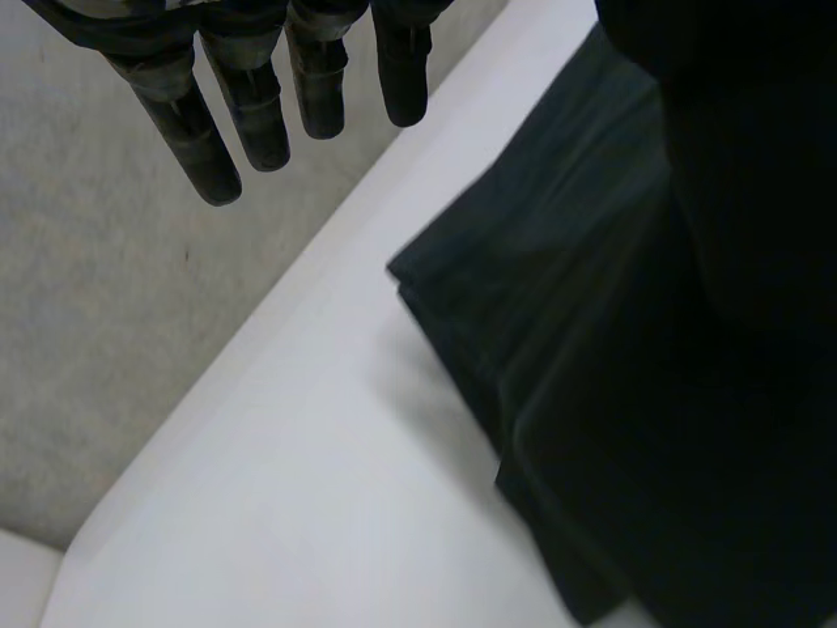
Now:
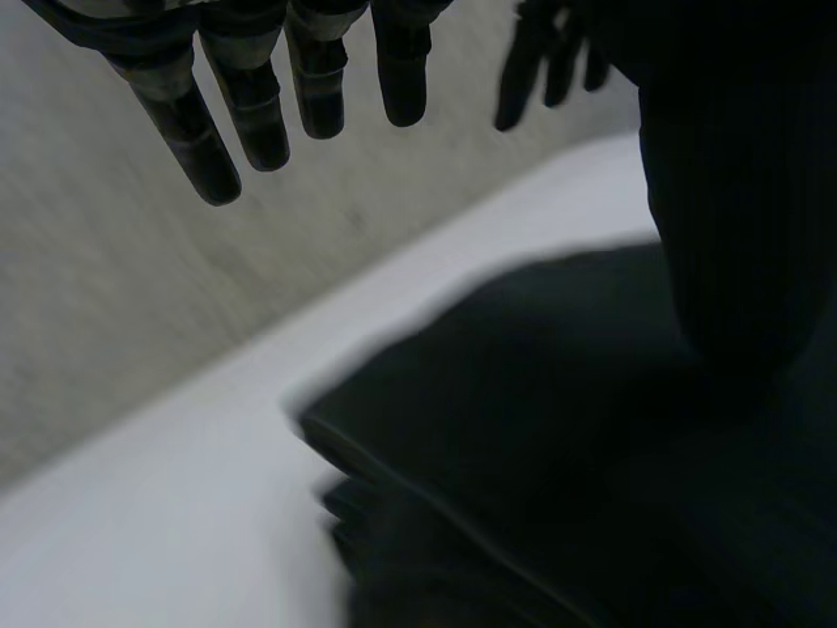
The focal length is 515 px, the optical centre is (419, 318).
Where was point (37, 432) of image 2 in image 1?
[217, 304]
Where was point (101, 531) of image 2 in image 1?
[309, 344]
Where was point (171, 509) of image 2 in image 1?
[362, 306]
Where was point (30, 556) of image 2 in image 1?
[262, 380]
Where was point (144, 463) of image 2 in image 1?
[318, 292]
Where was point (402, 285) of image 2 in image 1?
[498, 60]
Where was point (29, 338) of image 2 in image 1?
[178, 223]
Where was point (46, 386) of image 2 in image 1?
[208, 263]
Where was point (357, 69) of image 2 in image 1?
out of view
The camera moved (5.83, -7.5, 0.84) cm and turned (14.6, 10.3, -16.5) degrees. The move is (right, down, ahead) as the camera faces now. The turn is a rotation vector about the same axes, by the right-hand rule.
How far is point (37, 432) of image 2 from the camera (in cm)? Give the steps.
In image 1: (217, 304)
Lens distortion: small
Corrected for the turn = (217, 304) rotated by (-14.6, -10.3, 16.5) degrees = (93, 362)
Disparity in y = 362 - 432 = -70 px
Pixels from centre = 362 - 318 = 44 px
Depth = (focal length * move down - pixels from centre * move ahead) / disparity = (515 * (-7.5) - 44 * 0.84) / (-70) = (-3862.5 - 36.96) / (-70) = -3899.46 / (-70) = 55.7 cm
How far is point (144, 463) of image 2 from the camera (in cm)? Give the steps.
In image 1: (318, 292)
Lens distortion: small
Corrected for the turn = (318, 292) rotated by (-14.6, -10.3, 16.5) degrees = (209, 381)
Disparity in y = 381 - 463 = -82 px
Pixels from centre = 381 - 318 = 63 px
Depth = (focal length * move down - pixels from centre * move ahead) / disparity = (515 * (-7.5) - 63 * 0.84) / (-82) = (-3862.5 - 52.92) / (-82) = -3915.42 / (-82) = 47.7 cm
